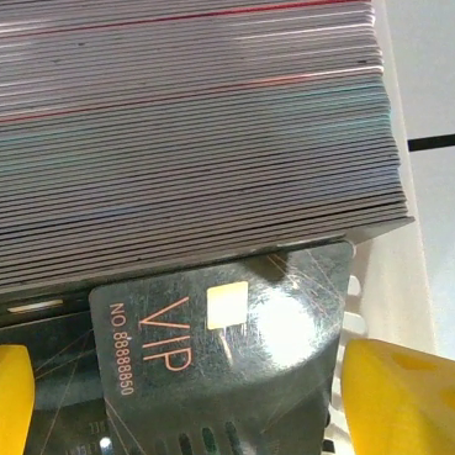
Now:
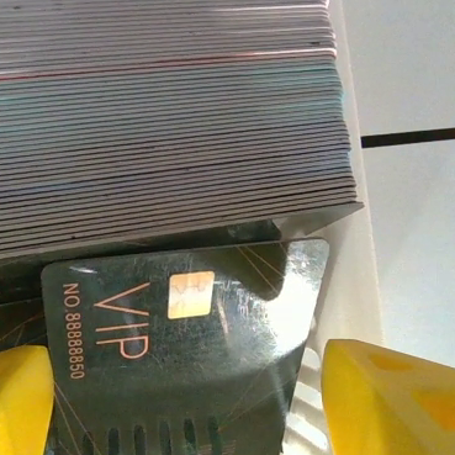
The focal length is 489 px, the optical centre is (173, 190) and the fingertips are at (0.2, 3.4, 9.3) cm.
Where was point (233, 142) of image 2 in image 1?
[285, 162]
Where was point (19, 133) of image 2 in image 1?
[84, 162]
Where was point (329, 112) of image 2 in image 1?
[378, 129]
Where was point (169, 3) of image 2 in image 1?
[220, 31]
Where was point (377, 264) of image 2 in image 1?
[428, 267]
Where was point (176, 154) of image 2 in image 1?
[231, 176]
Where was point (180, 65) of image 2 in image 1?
[232, 91]
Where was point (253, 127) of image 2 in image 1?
[304, 147]
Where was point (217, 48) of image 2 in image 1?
[267, 72]
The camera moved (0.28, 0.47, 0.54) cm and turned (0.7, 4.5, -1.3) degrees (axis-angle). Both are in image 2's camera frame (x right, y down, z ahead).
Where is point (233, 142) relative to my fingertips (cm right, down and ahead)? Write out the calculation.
Match in image 1: (285, 162)
Lens distortion: small
With the camera's turn undone = (285, 162) rotated by (-0.7, -4.5, 1.3) degrees = (246, 170)
Disparity in y = 170 − 142 = 28 px
Pixels from centre = 170 − 190 = -20 px
Depth = (focal length × move down − pixels from centre × move ahead) / disparity = (489 × 0.47 − (-20) × 0.54) / 28 = (229.83 − (-10.8)) / 28 = 240.63 / 28 = 8.6 cm
Right of the camera = (x − centre x) × depth / focal length = (233 − 173) × 8.6 / 489 = 1.1 cm
Down from the camera = (y − centre y) × depth / focal length = (142 − 190) × 8.6 / 489 = -0.8 cm
Offset = (right, down, depth) − fingertips = (1.1, -0.8, 8.6) − (0.2, 3.4, 9.3) = (0.9, -4.2, -0.7) cm
Between the fingers? no
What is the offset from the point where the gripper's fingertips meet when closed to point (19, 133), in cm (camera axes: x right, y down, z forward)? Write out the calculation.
Match in image 1: (84, 162)
Lens distortion: small
With the camera's turn undone = (84, 162) rotated by (-0.7, -4.5, 1.3) degrees = (44, 165)
Disparity in y = 165 − 133 = 32 px
Pixels from centre = 165 − 190 = -25 px
Depth = (focal length × move down − pixels from centre × move ahead) / disparity = (489 × 0.47 − (-25) × 0.54) / 32 = (229.83 − (-13.5)) / 32 = 243.33 / 32 = 7.6 cm
Right of the camera = (x − centre x) × depth / focal length = (19 − 173) × 7.6 / 489 = -2.4 cm
Down from the camera = (y − centre y) × depth / focal length = (133 − 190) × 7.6 / 489 = -0.9 cm
Offset = (right, down, depth) − fingertips = (-2.4, -0.9, 7.6) − (0.2, 3.4, 9.3) = (-2.6, -4.3, -1.7) cm
Between the fingers? no
